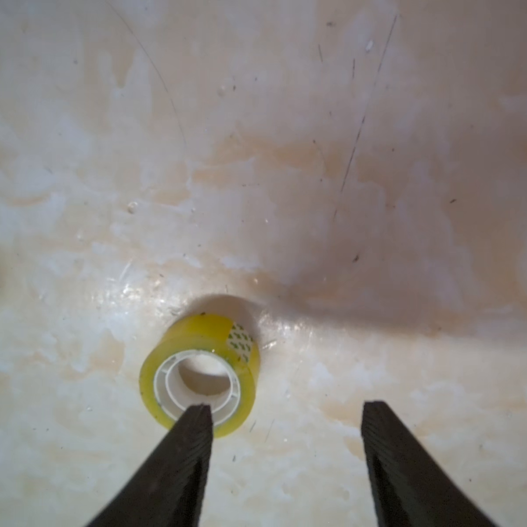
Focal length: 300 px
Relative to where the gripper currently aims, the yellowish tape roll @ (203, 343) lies 0.03 m left and 0.01 m up.
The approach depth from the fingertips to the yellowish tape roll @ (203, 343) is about 0.03 m.
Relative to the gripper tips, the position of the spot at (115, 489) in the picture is lower.
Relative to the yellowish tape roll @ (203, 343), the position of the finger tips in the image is lower.
